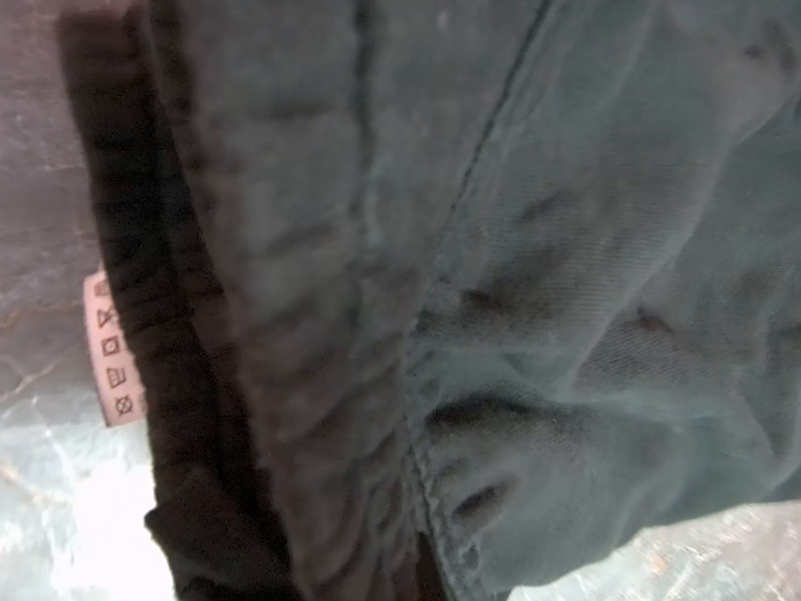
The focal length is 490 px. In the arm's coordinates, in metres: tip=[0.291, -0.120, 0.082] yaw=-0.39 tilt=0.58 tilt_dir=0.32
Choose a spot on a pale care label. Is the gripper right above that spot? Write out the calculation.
Pale care label: at (112, 352)
Going straight down, the gripper lands at: (275, 430)
Error right in the image ~ -0.045 m
Error up in the image ~ 0.031 m
Image right, in the arm's axes = (cos(yaw), sin(yaw)) = (cos(-0.39), sin(-0.39)) = (0.925, -0.380)
Image up, in the arm's axes = (-sin(yaw), cos(yaw)) = (0.380, 0.925)
Move = error right * image right + error up * image up = -0.045 * (0.925, -0.380) + 0.031 * (0.380, 0.925) = (-0.030, 0.046) m
Target = tip + move = (0.291, -0.120) + (-0.030, 0.046) = (0.261, -0.074) m
Distance to move = sqrt((-0.030)**2 + 0.046**2) = 0.055 m
Lined up (within 0.02 m)? 0.055 >= 0.02, so no
